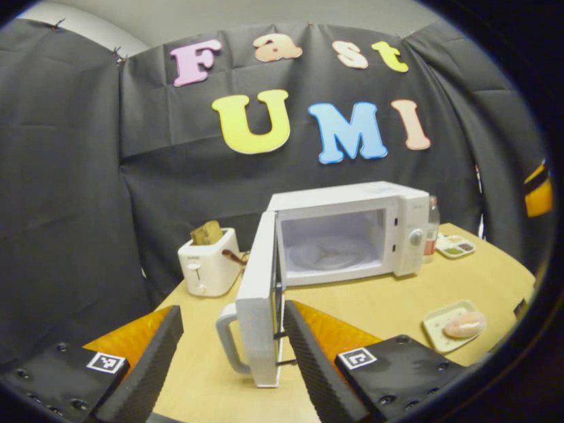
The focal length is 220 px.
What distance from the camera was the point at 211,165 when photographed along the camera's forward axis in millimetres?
888

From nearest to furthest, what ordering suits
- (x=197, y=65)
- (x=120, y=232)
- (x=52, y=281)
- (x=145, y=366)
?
1. (x=145, y=366)
2. (x=52, y=281)
3. (x=120, y=232)
4. (x=197, y=65)

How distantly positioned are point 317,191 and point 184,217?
591mm

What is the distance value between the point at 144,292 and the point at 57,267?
18.83 inches

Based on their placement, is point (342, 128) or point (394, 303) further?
point (342, 128)

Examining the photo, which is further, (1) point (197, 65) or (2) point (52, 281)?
(1) point (197, 65)

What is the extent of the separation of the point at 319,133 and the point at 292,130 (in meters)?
0.124

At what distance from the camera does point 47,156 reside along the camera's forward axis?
0.398 metres

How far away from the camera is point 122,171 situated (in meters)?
0.783

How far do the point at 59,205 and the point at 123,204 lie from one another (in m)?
0.324

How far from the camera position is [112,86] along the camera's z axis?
2.242 feet

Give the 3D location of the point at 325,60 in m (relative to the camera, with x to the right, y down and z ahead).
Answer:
(0.305, -0.899, 0.882)

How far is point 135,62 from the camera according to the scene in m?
0.763

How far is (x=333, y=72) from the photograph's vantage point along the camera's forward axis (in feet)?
2.934

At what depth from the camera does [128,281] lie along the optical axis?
0.742 metres

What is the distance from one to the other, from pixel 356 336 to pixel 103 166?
1020mm

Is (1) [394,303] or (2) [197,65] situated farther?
(2) [197,65]

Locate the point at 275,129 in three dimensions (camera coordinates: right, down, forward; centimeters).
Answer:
(-1.4, -41.5, 91.3)

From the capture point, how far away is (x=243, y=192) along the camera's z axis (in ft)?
3.050

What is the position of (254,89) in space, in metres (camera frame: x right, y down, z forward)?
(-0.096, -0.667, 0.890)

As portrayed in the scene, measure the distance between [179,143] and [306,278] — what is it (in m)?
0.811

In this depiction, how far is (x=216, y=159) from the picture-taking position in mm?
885

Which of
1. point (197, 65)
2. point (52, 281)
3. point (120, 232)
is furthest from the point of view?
point (197, 65)
